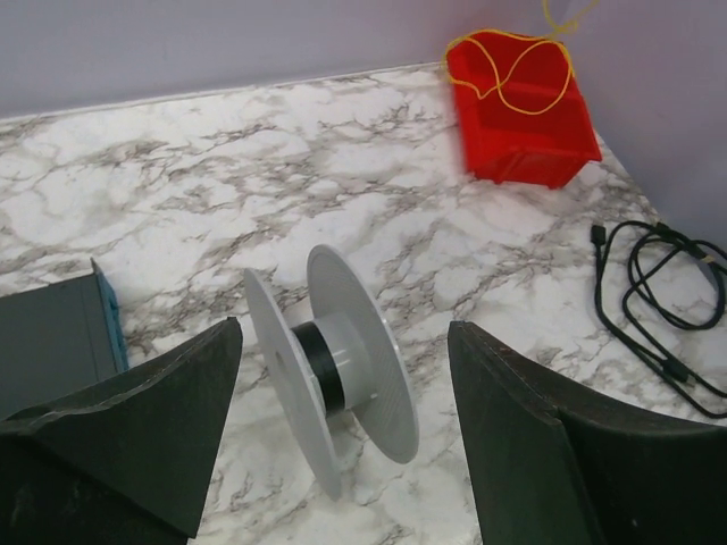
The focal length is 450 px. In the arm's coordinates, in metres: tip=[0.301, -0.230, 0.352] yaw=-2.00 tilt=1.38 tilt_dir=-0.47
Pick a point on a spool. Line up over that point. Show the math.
Spool: pixel (332, 363)
Where the gripper would land: (287, 458)
Gap right in the image ≈ 0.021 m
Gap up in the image ≈ 0.052 m
Image right, in the arm's axes = (cos(yaw), sin(yaw)) = (cos(-2.00), sin(-2.00)) = (-0.416, -0.909)
Image up, in the arm's axes = (-sin(yaw), cos(yaw)) = (0.909, -0.416)
Move = gap right × image right + gap up × image up = 0.021 × (-0.416, -0.909) + 0.052 × (0.909, -0.416) = (0.039, -0.041) m
Target = tip + move = (0.301, -0.230) + (0.039, -0.041) = (0.340, -0.271) m
Distance to move = √(0.039² + (-0.041)²) = 0.057 m
Already lined up (within 0.02 m)? 0.057 ≥ 0.02, so no
